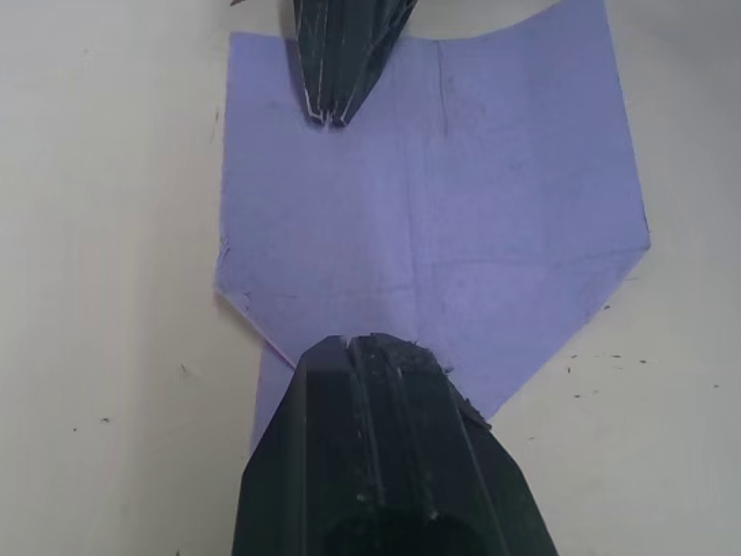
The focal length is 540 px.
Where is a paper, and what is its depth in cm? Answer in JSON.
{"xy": [467, 222], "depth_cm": 10.8}
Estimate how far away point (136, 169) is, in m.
0.120
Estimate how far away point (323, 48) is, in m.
0.113
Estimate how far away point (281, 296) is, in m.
0.105
